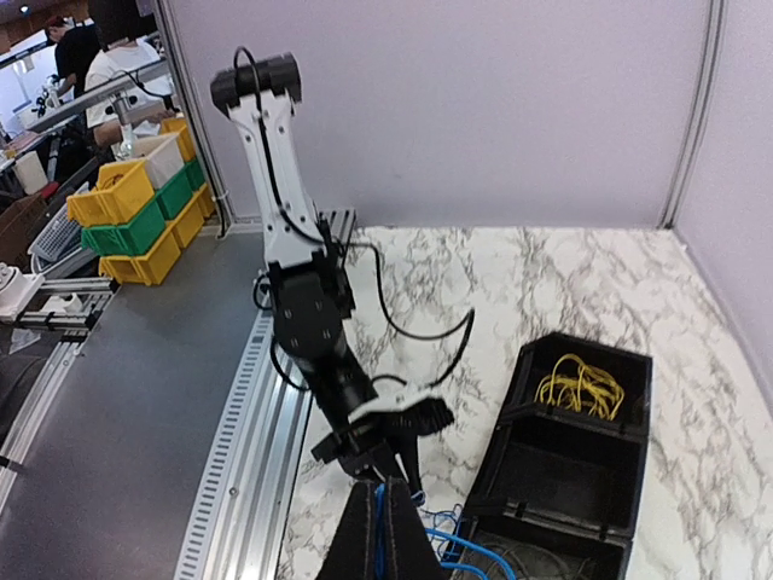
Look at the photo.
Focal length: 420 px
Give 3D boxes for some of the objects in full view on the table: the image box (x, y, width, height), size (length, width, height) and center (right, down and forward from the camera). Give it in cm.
1. black compartment box: [467, 412, 179, 126], [17.8, 11.7, 8.0], [19.1, 21.1, 40.3] cm

